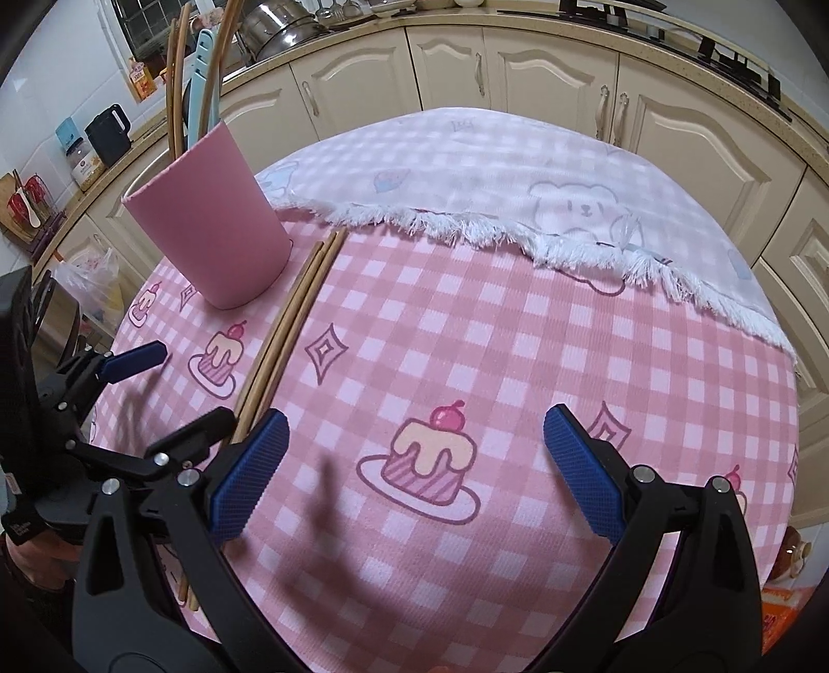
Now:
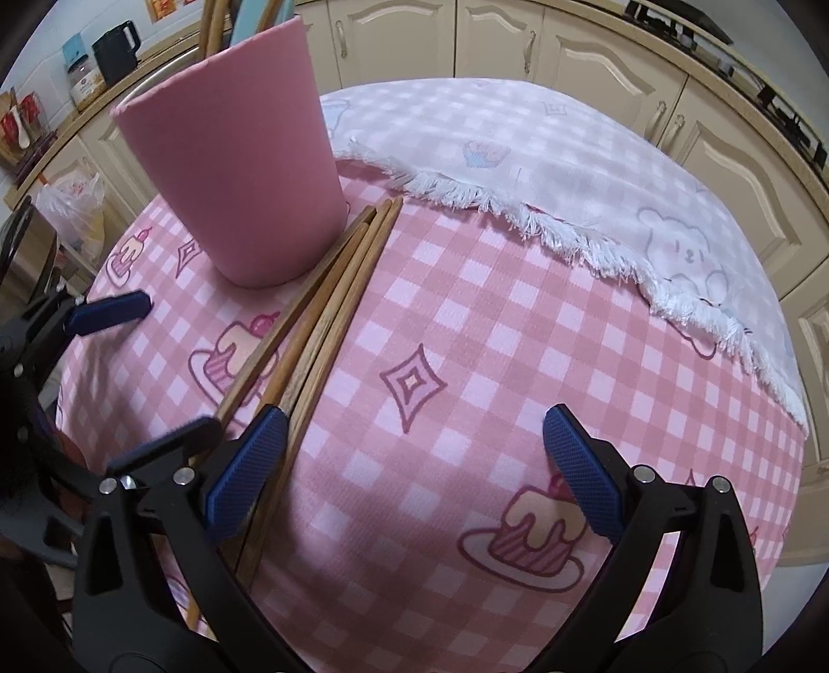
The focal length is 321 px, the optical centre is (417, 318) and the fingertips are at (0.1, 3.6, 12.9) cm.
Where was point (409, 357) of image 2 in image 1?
[323, 333]
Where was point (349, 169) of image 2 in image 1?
[293, 215]
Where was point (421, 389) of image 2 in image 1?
[330, 353]
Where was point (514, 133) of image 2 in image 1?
[421, 155]
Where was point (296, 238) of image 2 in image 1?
[250, 270]
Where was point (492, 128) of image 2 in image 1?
[403, 156]
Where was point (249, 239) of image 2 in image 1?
[219, 273]
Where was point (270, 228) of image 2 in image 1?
[231, 264]
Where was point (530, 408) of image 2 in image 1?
[411, 357]
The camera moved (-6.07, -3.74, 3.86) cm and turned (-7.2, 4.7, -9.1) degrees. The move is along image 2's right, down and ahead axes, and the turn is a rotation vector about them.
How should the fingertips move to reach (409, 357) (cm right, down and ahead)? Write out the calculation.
Same point in image 1: (323, 333)
Lens distortion: small
With the camera's turn undone = (323, 333) rotated by (7.2, -4.7, 9.1) degrees = (295, 275)
Parallax in x = 295 - 409 = -114 px
Pixels from centre = 295 - 417 = -122 px
Depth = (focal length × move right - pixels from centre × move ahead) / parallax = (321 × (-6.07) - (-122) × 3.86) / (-114) = (-1948.47 - (-470.92)) / (-114) = -1477.55 / (-114) = 13.0 cm
Right of the camera = (x - centre x) × depth / focal length = (409 - 417) × 13.0 / 321 = -0.3 cm
Down from the camera = (y - centre y) × depth / focal length = (357 - 318) × 13.0 / 321 = 1.6 cm
From the fingertips = (right, down, depth) - fingertips = (-0.3, 1.6, 13.0) - (0.1, 3.6, 12.9) = (-0.4, -2.0, 0.1) cm
If I closed now, would that point be between the fingertips? no
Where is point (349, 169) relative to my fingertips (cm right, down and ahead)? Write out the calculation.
Same point in image 1: (293, 215)
Lens distortion: too large to triangulate
Depth ≈ 17.6 cm
Right of the camera ≈ -4.1 cm
Down from the camera ≈ -9.0 cm
From the fingertips = (right, down, depth) - fingertips = (-4.1, -9.0, 17.6) - (0.1, 3.6, 12.9) = (-4.2, -12.6, 4.7) cm
If I closed now, would that point be between the fingertips? no
